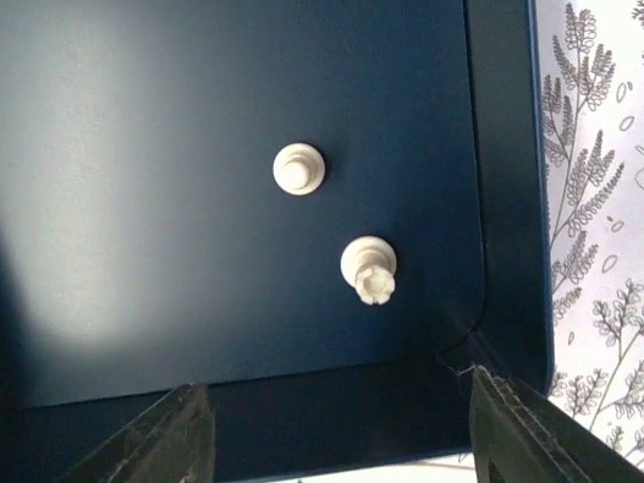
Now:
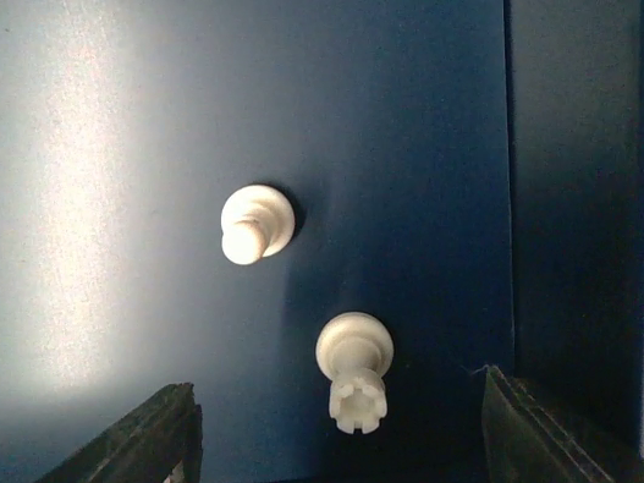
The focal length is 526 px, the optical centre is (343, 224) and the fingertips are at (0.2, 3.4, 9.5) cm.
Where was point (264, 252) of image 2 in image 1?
[308, 184]
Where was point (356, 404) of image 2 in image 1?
[372, 291]
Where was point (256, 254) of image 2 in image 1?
[304, 184]
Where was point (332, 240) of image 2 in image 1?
[351, 184]
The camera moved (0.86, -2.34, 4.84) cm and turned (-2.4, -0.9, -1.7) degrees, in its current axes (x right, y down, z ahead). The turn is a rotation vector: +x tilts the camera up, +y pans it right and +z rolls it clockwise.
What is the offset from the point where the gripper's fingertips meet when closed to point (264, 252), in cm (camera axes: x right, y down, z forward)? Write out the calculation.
Match in image 1: (308, 184)
Lens distortion: small
With the camera's turn undone = (308, 184) rotated by (2.4, 0.9, 1.7) degrees = (318, 161)
Shift in y = 161 - 252 = -91 px
Pixels from centre = 161 - 224 = -63 px
Depth = (focal length * move down - pixels from centre * move ahead) / shift = (526 * (-2.34) - (-63) * 4.84) / (-91) = (-1230.84 - (-304.92)) / (-91) = -925.92 / (-91) = 10.2 cm
Right of the camera = (x - centre x) * depth / focal length = (264 - 343) * 10.2 / 526 = -1.5 cm
Down from the camera = (y - centre y) * depth / focal length = (252 - 224) * 10.2 / 526 = 0.5 cm
From the fingertips = (right, down, depth) - fingertips = (-1.5, 0.5, 10.2) - (0.2, 3.4, 9.5) = (-1.7, -2.9, 0.7) cm
Would the fingertips close on that exact spot? no
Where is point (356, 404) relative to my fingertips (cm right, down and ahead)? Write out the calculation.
Match in image 1: (372, 291)
Lens distortion: small
With the camera's turn undone = (372, 291) rotated by (2.4, 0.9, 1.7) degrees = (378, 270)
Shift in y = 270 - 404 = -134 px
Pixels from centre = 270 - 224 = 46 px
Depth = (focal length * move down - pixels from centre * move ahead) / shift = (526 * (-2.34) - 46 * 4.84) / (-134) = (-1230.84 - 222.64) / (-134) = -1453.48 / (-134) = 10.8 cm
Right of the camera = (x - centre x) * depth / focal length = (356 - 343) * 10.8 / 526 = 0.3 cm
Down from the camera = (y - centre y) * depth / focal length = (404 - 224) * 10.8 / 526 = 3.7 cm
From the fingertips = (right, down, depth) - fingertips = (0.3, 3.7, 10.8) - (0.2, 3.4, 9.5) = (0.1, 0.3, 1.3) cm
Would the fingertips close on that exact spot? maybe
